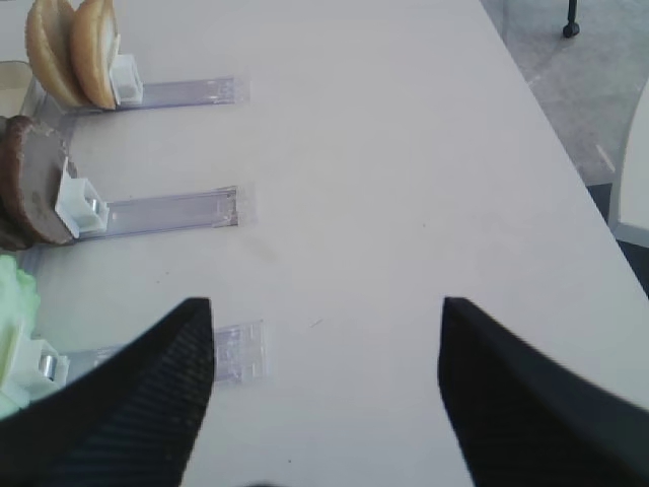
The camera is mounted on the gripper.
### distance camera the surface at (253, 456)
From where the picture was taken, the surface at (253, 456) is about 11.4 in away.

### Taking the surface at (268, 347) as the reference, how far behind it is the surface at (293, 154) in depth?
Relative to the surface at (268, 347), the surface at (293, 154) is further back by 4.1 in.

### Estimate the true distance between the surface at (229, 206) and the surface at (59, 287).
Between the surface at (229, 206) and the surface at (59, 287), the distance is 5.3 in.

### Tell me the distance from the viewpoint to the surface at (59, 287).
The camera sees the surface at (59, 287) at a depth of 14.1 in.

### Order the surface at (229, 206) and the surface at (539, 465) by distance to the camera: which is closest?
The surface at (229, 206) and the surface at (539, 465) differ in depth, and the closer of them is the surface at (539, 465).

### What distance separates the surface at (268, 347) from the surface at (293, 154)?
The distance separating the surface at (268, 347) and the surface at (293, 154) is roughly 7.0 in.

